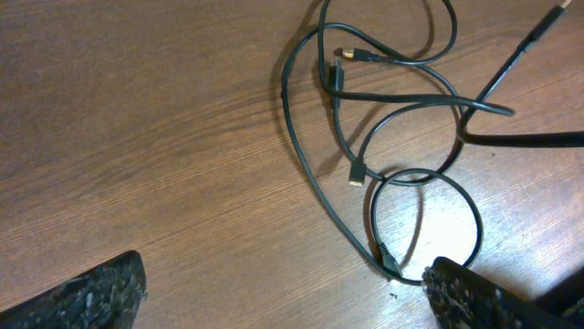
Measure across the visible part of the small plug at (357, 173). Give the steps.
Actual size ≈ 2.9 cm
Edges: (357, 158), (357, 185)
Apparent size = 185 − 158 = 27 px
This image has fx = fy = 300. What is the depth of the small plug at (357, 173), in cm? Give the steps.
Distance from the camera = focal length × actual size ÷ apparent size = 300 × 2.9 ÷ 27 = 32.2 cm
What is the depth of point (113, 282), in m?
0.077
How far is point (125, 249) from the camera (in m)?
0.258
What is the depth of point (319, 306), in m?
0.291
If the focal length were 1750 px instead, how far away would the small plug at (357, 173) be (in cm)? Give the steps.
Distance from the camera = focal length × actual size ÷ apparent size = 1750 × 2.9 ÷ 27 = 188.0 cm
